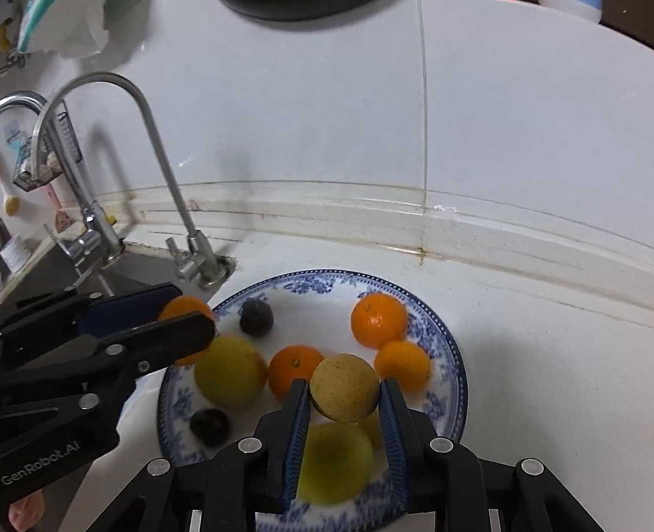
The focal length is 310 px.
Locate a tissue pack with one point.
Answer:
(71, 3)

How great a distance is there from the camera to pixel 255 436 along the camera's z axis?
78mm

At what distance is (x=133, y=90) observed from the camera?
0.194m

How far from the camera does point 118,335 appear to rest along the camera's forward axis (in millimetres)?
99

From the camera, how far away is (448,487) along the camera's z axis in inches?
2.09

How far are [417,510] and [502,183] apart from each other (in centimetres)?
25.4

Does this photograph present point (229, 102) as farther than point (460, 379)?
Yes

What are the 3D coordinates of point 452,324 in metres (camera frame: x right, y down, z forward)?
(0.098, 0.045, 0.224)

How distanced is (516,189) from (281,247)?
246mm

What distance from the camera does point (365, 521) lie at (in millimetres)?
116

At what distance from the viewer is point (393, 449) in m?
0.079

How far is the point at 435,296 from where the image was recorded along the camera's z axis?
0.819 feet

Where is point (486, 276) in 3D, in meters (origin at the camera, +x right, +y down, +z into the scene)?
(0.147, 0.007, 0.259)

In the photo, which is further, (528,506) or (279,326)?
(279,326)

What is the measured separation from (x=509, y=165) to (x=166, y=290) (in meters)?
0.264

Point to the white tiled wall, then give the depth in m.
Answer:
(514, 134), 0.199 m

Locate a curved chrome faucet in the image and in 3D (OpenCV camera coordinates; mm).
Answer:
(158, 147), at (-154, -112, 239)

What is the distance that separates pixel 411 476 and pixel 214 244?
14.11 inches

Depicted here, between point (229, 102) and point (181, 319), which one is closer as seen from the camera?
point (181, 319)

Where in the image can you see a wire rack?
[39,158]

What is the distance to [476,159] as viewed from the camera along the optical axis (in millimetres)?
229
